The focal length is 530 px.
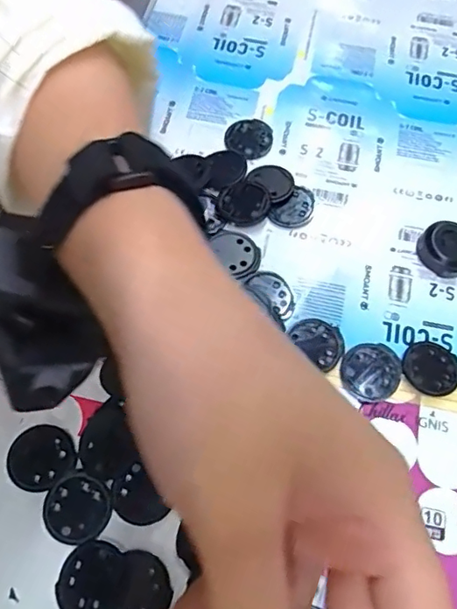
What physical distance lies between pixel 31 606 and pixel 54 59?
0.723ft

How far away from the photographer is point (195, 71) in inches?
14.16

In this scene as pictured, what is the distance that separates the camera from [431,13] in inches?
15.46

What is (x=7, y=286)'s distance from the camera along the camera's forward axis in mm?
171

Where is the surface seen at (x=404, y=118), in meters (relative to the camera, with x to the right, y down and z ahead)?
(0.116, -0.122, 0.346)

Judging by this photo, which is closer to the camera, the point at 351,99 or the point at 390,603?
the point at 390,603

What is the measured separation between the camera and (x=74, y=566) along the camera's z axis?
229 mm

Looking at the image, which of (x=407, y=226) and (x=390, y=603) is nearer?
(x=390, y=603)

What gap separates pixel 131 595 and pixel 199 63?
1.047 feet

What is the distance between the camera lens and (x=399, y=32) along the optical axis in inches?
14.91

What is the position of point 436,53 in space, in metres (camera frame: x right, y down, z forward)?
(0.148, -0.178, 0.372)

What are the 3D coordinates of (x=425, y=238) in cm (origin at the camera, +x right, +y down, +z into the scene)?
(11.0, -3.7, 29.2)

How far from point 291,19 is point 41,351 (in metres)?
0.320

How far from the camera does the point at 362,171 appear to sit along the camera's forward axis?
0.326m

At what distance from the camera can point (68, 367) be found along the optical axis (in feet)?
0.597

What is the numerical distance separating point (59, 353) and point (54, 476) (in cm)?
9.4

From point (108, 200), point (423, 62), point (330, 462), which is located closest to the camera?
point (330, 462)

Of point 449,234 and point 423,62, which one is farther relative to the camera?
point 423,62

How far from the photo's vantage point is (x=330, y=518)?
0.118 meters

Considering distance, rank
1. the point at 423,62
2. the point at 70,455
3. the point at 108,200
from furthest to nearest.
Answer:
the point at 423,62
the point at 70,455
the point at 108,200

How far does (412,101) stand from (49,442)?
0.308m

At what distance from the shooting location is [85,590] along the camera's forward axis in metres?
0.225

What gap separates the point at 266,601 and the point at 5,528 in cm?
17.3
